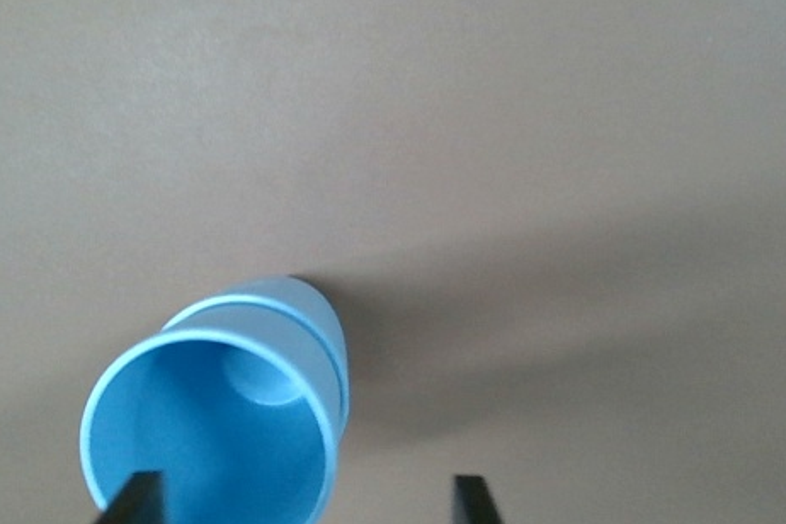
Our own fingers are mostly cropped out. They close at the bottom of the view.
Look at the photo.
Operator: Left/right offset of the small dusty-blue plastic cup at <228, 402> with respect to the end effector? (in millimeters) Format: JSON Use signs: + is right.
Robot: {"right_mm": -48}
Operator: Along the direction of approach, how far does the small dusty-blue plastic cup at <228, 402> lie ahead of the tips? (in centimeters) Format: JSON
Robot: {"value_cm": 14.4}
